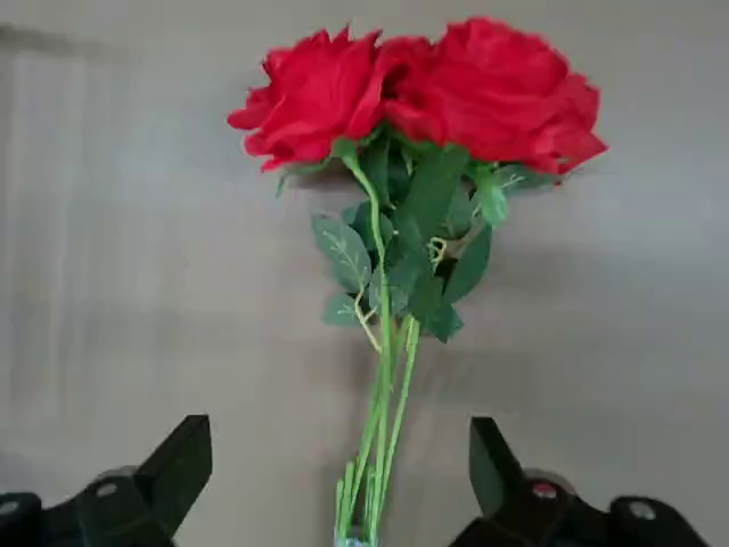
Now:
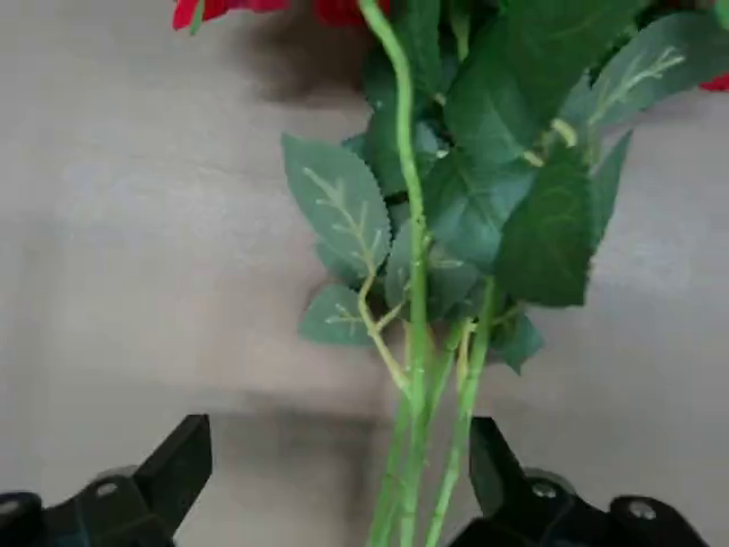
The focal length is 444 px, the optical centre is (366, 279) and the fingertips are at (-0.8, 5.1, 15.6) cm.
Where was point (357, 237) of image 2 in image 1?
[353, 269]
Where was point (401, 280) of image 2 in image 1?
[376, 294]
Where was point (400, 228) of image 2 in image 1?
[375, 266]
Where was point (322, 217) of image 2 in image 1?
[334, 256]
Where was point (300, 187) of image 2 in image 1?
[321, 240]
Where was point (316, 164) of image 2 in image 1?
[330, 230]
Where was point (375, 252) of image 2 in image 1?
[363, 278]
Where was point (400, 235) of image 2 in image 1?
[375, 270]
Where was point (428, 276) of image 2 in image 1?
[390, 293]
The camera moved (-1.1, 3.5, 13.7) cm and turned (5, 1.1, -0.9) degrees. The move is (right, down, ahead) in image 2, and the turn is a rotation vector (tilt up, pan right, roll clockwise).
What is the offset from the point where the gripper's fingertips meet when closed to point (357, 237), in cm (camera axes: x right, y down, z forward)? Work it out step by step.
Match in image 1: (353, 269)
Lens distortion: small
With the camera's turn undone = (353, 269) rotated by (-5, -1.1, 0.9) degrees = (344, 308)
Parallax in y = 308 - 237 = 71 px
Pixels from centre = 308 - 279 = 29 px
Depth = (focal length * move down - pixels from centre * move ahead) / parallax = (444 * 3.5 - 29 * 13.7) / 71 = (1554 - 397.3) / 71 = 1156.7 / 71 = 16.3 cm
Right of the camera = (x - centre x) * depth / focal length = (357 - 366) * 16.3 / 444 = -0.3 cm
Down from the camera = (y - centre y) * depth / focal length = (237 - 279) * 16.3 / 444 = -1.5 cm
Offset = (right, down, depth) - fingertips = (-0.3, -1.5, 16.3) - (-0.8, 5.1, 15.6) = (0.5, -6.6, 0.7) cm
Between the fingers? no
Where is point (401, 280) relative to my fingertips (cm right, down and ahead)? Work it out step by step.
Match in image 1: (376, 294)
Lens distortion: small
With the camera's turn undone = (376, 294) rotated by (-5, -1.1, 0.9) degrees = (367, 333)
Parallax in y = 333 - 280 = 53 px
Pixels from centre = 333 - 279 = 54 px
Depth = (focal length * move down - pixels from centre * move ahead) / parallax = (444 * 3.5 - 54 * 13.7) / 53 = (1554 - 739.8) / 53 = 814.2 / 53 = 15.4 cm
Right of the camera = (x - centre x) * depth / focal length = (401 - 366) * 15.4 / 444 = 1.2 cm
Down from the camera = (y - centre y) * depth / focal length = (280 - 279) * 15.4 / 444 = 0.0 cm
Offset = (right, down, depth) - fingertips = (1.2, 0.0, 15.4) - (-0.8, 5.1, 15.6) = (2.0, -5.1, -0.2) cm
Between the fingers? no
